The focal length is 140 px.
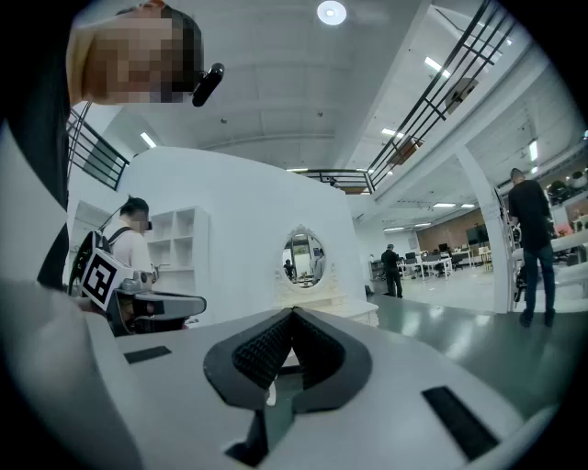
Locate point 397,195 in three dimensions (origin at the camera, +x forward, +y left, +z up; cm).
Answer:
(260.1, -234.5, 96.2)

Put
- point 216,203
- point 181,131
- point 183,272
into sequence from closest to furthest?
1. point 183,272
2. point 216,203
3. point 181,131

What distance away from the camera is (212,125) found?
3.189m

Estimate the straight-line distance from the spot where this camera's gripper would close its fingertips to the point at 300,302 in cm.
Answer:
125.9

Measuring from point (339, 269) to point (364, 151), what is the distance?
5.213 metres

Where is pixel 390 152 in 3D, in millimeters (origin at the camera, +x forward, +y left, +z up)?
(2563, -2291, 2009)

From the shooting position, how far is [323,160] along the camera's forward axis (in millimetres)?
5288

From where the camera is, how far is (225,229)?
1440mm

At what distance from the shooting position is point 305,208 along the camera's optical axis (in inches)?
60.78

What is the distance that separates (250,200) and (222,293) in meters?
1.060

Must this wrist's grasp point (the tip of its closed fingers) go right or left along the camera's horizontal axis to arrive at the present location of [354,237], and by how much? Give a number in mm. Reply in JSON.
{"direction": "right", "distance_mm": 716}

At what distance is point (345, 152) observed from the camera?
423.2 cm

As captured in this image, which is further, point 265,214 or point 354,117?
point 354,117

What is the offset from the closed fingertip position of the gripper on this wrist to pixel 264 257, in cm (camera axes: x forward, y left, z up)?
(129.4, 28.9, -15.0)

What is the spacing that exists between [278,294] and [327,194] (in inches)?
49.90

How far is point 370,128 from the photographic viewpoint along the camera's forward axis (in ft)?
11.670

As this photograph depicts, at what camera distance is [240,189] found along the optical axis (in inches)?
61.10

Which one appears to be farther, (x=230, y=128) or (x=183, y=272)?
(x=230, y=128)

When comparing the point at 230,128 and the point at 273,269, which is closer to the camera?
the point at 273,269

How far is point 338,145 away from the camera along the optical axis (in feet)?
14.127

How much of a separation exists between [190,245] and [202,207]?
0.527 m

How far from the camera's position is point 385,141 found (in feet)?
12.868

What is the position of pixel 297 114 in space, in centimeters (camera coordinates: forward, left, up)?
(333.9, -13.2, 371.9)

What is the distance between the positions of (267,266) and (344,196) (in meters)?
1.249

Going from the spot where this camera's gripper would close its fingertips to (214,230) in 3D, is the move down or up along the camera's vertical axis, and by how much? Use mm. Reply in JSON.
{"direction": "up", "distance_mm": 131}

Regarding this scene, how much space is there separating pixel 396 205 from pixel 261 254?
3880mm

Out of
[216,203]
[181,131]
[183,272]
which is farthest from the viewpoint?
[181,131]
